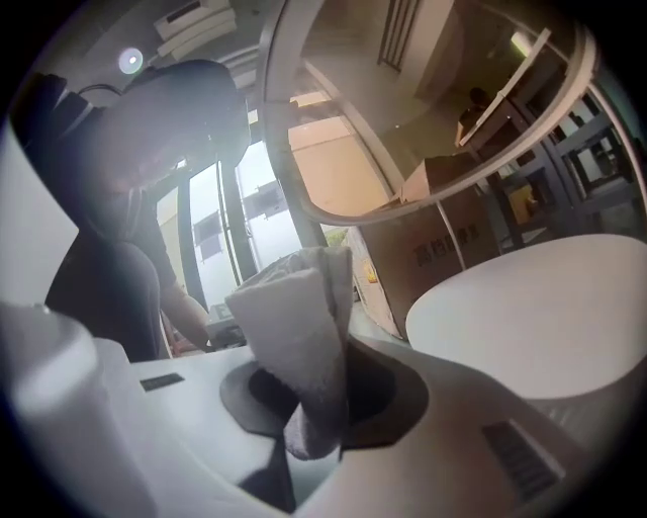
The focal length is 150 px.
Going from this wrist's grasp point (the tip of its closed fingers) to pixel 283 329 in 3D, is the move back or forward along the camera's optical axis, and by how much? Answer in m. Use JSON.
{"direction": "back", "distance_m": 0.038}

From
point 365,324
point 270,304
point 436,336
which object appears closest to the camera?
point 270,304

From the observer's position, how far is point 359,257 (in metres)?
0.639

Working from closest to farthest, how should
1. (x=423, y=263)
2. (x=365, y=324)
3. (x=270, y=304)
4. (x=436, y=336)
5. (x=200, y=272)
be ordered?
(x=270, y=304) → (x=436, y=336) → (x=423, y=263) → (x=365, y=324) → (x=200, y=272)

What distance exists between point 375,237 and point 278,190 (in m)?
1.534

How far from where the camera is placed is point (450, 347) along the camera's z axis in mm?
125

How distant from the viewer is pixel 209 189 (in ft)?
5.581

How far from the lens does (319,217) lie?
299 mm

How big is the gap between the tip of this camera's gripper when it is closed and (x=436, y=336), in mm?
165

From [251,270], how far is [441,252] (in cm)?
160.5

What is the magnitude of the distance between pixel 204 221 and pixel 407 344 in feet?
7.723

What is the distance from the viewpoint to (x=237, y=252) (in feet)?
5.041

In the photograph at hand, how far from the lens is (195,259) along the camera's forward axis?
1588 mm

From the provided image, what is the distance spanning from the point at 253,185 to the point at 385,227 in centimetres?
179.0

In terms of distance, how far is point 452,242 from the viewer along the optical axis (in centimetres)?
52.5

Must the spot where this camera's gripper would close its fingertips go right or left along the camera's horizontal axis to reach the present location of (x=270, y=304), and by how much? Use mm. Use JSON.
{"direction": "left", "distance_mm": 19}

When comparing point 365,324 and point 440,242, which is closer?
point 440,242

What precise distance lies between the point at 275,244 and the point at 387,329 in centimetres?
135.6

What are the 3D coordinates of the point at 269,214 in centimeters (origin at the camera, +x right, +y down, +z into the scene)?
(-65.0, -47.5, 162.5)

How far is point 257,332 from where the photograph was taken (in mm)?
66

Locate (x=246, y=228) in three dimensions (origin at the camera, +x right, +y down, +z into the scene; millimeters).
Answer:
(-911, -327, 1583)

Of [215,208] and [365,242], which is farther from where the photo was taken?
[215,208]

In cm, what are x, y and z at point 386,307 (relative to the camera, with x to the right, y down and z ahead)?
(21.3, 17.9, 51.0)

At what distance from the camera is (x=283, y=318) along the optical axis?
2.67 inches

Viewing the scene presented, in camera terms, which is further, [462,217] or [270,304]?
[462,217]

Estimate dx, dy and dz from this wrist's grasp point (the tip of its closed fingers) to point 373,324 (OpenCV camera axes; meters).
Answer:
(0.254, 0.304, 0.648)

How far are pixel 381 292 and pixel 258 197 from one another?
173.9 centimetres
